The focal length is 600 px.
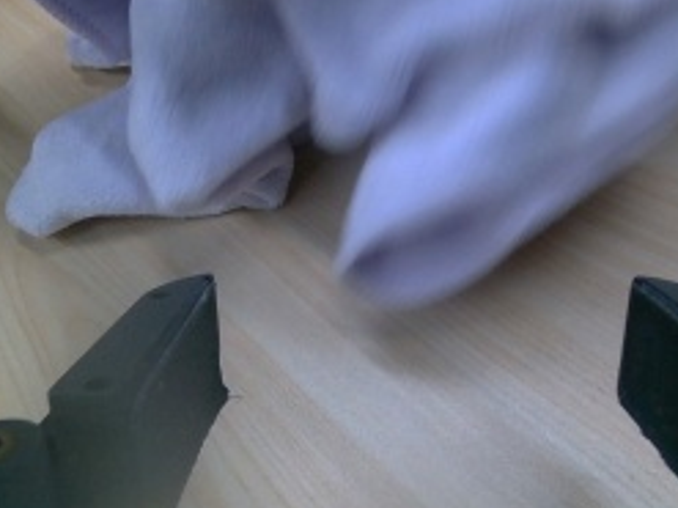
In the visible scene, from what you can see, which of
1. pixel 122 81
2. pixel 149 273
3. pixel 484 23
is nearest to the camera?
pixel 484 23

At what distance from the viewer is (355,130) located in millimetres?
147

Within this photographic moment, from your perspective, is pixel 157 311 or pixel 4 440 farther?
pixel 157 311

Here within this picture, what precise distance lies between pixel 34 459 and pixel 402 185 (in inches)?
3.74

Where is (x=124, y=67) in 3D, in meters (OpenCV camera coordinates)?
(-0.098, -0.085, 0.281)

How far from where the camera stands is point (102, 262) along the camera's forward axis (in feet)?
0.68

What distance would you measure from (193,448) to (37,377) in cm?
12.0

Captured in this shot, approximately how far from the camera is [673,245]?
0.533 feet

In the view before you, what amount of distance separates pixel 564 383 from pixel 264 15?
0.13 meters

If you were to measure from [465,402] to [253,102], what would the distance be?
10.4 cm

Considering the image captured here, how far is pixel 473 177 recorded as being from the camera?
0.435 feet

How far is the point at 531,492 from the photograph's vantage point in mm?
133

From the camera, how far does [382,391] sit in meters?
0.16

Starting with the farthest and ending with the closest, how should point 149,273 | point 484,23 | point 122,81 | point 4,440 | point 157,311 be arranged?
1. point 122,81
2. point 149,273
3. point 484,23
4. point 157,311
5. point 4,440

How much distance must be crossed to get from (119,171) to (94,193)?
0.037ft

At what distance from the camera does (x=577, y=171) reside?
0.468 ft

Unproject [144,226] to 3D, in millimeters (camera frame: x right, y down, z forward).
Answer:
(-68, -9, 214)

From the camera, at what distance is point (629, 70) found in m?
0.13

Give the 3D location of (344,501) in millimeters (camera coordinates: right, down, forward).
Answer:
(1, 60, 142)

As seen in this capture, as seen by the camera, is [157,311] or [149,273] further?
[149,273]

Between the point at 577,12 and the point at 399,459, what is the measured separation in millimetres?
110

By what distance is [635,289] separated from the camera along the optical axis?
90 mm

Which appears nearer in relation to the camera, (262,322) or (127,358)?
(127,358)
